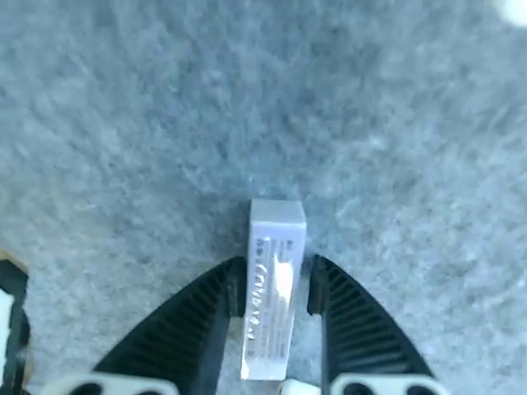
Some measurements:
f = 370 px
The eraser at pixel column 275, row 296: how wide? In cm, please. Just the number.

1.3

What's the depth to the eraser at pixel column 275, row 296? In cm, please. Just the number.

10.1

